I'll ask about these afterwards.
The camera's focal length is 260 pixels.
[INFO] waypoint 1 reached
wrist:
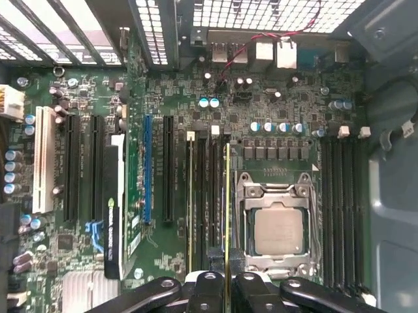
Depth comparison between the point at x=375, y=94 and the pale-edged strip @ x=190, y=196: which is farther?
The point at x=375, y=94.
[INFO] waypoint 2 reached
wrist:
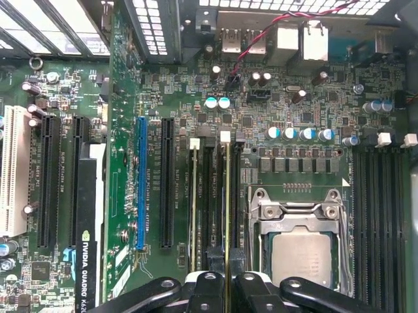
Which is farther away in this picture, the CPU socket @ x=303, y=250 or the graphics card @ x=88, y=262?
The CPU socket.
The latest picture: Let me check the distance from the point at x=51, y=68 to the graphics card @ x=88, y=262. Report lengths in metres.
0.146m.
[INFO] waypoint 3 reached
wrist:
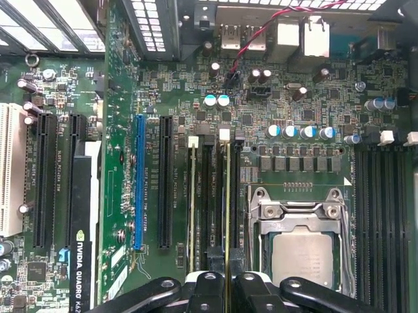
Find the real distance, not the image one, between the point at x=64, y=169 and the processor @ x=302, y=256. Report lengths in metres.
0.176m.
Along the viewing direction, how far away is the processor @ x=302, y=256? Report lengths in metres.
0.180m.
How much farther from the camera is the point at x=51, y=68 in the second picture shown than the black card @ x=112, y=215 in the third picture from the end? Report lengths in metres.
0.031m.
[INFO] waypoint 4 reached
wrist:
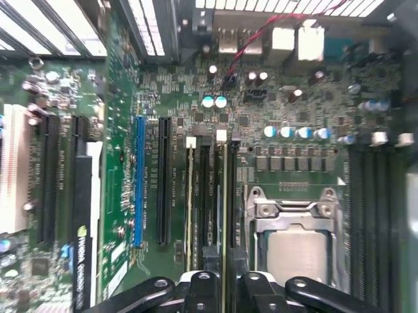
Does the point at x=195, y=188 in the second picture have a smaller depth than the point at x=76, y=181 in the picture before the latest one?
No.
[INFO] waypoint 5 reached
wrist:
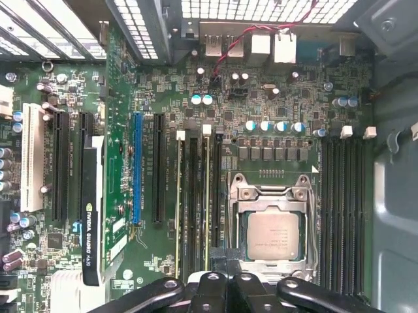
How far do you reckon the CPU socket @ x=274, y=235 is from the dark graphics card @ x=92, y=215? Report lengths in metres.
0.142m.
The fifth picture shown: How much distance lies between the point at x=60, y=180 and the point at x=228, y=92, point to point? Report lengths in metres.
0.156m.
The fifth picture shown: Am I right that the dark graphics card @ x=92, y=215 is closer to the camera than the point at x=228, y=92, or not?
Yes.
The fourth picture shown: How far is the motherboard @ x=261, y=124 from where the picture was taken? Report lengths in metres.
0.196m.
